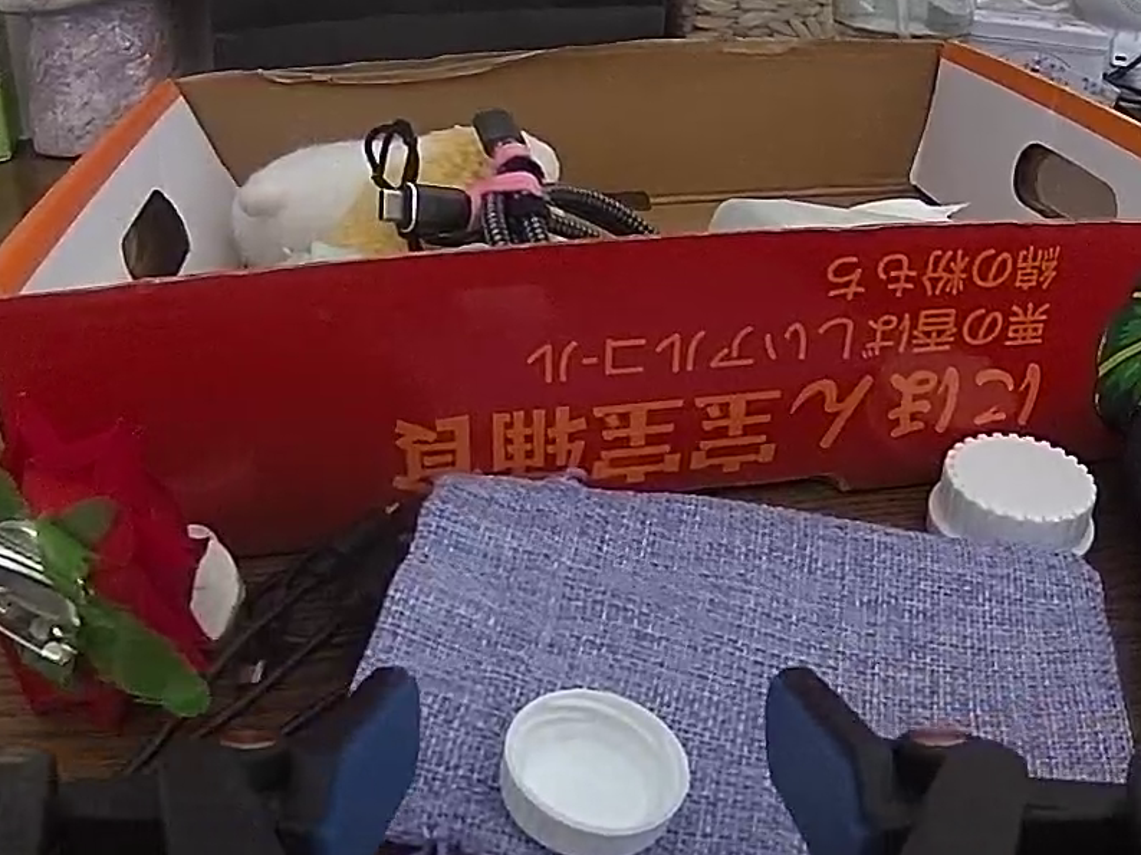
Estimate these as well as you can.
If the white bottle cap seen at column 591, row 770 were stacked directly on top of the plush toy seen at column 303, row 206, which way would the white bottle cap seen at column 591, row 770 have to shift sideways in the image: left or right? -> Left.
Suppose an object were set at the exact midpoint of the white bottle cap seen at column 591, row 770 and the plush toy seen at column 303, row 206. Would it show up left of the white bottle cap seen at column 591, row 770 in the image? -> Yes.
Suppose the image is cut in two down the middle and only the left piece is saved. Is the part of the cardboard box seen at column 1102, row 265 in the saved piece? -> No.
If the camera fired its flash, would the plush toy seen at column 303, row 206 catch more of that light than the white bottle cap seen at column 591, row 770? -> No.
